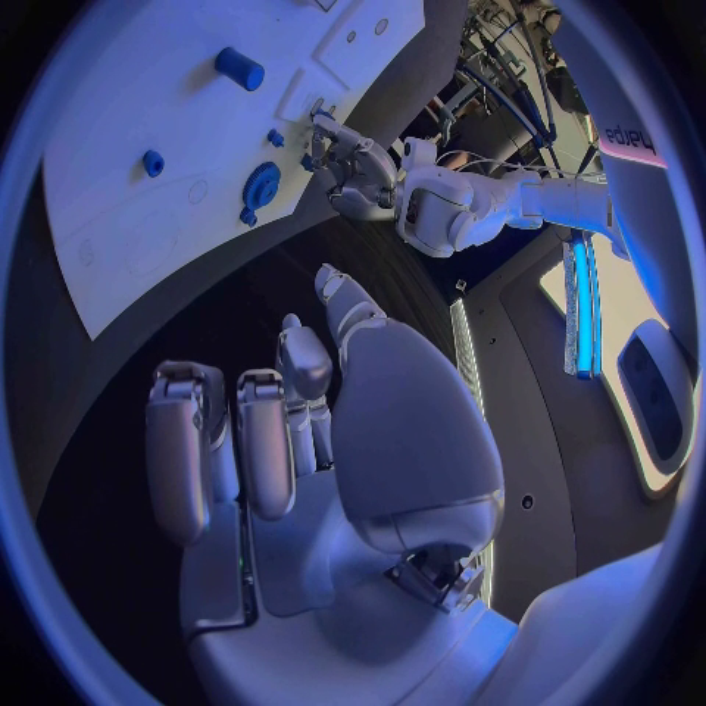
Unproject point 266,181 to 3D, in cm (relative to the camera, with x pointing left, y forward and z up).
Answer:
(10.5, 21.0, 17.9)

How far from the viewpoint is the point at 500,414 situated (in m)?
1.303

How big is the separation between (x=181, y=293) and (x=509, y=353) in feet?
7.242

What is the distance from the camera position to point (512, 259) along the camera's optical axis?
2124 mm

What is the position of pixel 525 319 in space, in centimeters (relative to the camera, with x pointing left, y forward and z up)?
(-181.4, 152.7, 26.8)

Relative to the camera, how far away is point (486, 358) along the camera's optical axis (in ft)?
5.695

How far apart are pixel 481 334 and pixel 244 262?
2.352 m

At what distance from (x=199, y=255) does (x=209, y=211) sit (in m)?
0.059

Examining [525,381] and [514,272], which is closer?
[525,381]

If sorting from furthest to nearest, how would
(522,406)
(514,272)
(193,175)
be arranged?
(514,272)
(522,406)
(193,175)

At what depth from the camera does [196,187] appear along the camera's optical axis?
13.3cm

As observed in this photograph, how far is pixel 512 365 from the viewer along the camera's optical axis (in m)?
1.430

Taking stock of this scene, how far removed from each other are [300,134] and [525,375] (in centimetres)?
193.7

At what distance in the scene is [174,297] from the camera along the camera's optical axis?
0.724 ft

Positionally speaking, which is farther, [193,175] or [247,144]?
[247,144]

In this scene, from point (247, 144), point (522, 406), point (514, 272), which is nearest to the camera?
point (247, 144)

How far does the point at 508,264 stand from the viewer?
215.8cm

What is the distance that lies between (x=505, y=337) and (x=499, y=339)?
6.8 centimetres

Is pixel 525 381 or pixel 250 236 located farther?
pixel 525 381

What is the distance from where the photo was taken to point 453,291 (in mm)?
2841

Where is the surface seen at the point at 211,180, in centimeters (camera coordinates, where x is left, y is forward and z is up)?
(13.9, 14.4, 14.1)

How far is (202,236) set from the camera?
192 mm
